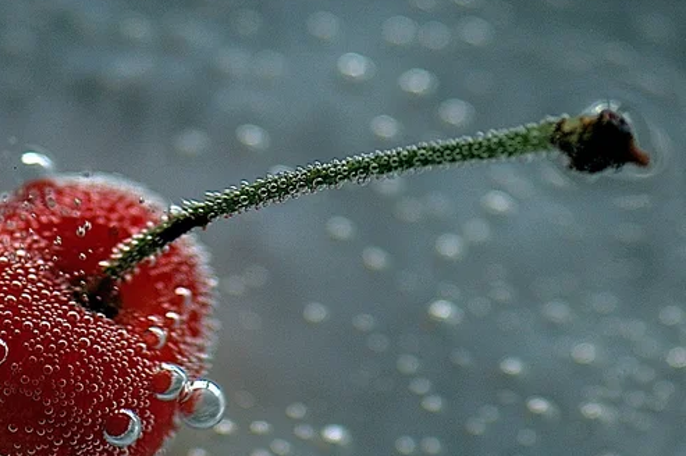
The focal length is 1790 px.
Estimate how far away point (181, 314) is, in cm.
12.6
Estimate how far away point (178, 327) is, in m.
0.125
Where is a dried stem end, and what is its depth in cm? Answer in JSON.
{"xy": [599, 142], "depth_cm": 12.5}
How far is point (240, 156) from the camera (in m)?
0.165
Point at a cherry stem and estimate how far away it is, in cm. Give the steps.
Location: (361, 168)
Edge pixels: (102, 264), (628, 127)
Size in the image = √((628 - 102)² + (264 - 127)²) = 544 px
True size ≈ 3.7 cm
Depth = focal length × true size / size in the image = 1790 × 3.7 / 544 = 12.2 cm
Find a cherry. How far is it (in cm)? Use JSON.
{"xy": [109, 321], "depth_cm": 12.1}
